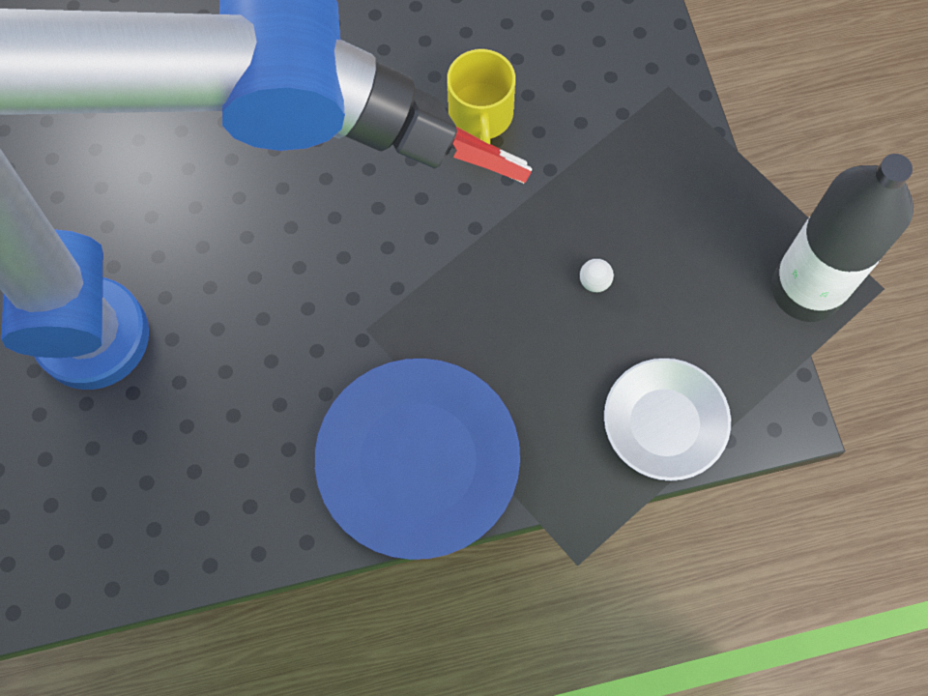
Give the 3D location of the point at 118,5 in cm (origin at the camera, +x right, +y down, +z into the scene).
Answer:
(-46.2, -45.8, 153.2)

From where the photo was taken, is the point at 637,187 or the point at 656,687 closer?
the point at 656,687

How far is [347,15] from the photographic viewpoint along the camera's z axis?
1523 mm

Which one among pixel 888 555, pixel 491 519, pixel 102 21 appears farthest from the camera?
pixel 888 555

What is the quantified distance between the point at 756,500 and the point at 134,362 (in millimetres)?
1318

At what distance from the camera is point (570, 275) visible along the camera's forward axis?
1.400 meters

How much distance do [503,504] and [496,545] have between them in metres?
0.931

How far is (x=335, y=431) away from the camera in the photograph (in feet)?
4.341

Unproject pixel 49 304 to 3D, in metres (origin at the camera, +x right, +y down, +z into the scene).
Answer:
(-0.427, -0.044, 1.181)

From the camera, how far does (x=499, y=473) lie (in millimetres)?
1308

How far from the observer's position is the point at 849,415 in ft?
7.458

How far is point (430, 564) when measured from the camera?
2.187m

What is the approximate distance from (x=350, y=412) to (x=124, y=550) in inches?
11.75

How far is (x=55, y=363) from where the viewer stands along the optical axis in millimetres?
1333

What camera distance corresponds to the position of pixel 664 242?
4.638ft

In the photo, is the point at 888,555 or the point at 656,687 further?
the point at 888,555

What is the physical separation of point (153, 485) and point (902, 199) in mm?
869
